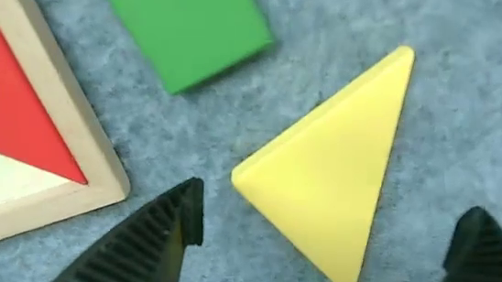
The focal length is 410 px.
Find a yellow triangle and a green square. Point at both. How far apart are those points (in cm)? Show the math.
Yellow triangle: at (314, 181), depth ≈ 13.4 cm
Green square: at (188, 8), depth ≈ 11.3 cm
Difference across the image ≈ 6.4 cm
Depth difference = 13.4 − 11.3 = 2.1 cm
Straight-line distance = √(difference across the image² + depth difference²) = √(6.4² + 2.1²) = 6.7 cm
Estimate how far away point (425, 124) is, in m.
0.136
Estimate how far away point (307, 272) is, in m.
0.161
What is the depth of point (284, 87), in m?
0.132
